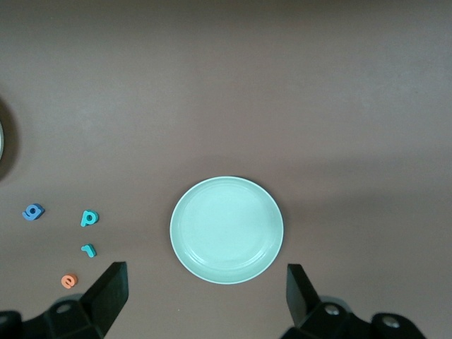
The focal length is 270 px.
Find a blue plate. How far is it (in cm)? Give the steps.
Position in the image: (227, 229)
Edge pixels: (170, 230), (282, 230)
Size in pixels = 282 - 170 = 112 px
True size ≈ 19.7 cm
Depth = focal length · true size / size in pixels = 270 · 19.7 / 112 = 47.5 cm
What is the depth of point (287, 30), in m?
0.45
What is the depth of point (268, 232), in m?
0.49
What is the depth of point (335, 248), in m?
0.51
